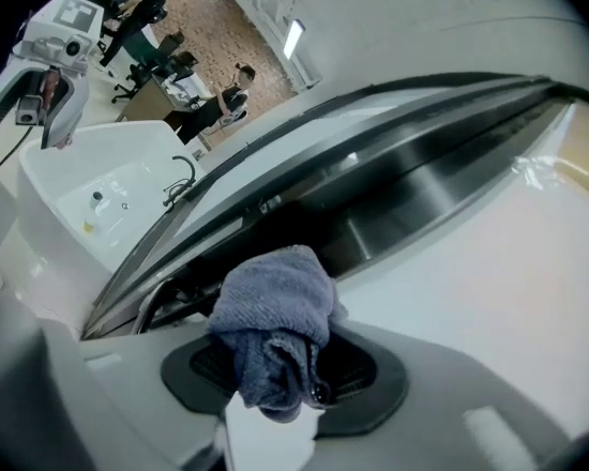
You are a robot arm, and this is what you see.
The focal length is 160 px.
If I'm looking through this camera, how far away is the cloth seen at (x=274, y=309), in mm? 72
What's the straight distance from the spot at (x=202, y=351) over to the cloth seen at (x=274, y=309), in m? 0.041
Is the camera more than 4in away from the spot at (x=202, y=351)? no
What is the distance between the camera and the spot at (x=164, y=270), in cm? 22.5
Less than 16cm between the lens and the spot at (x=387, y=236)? yes
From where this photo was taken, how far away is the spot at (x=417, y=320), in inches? 3.1
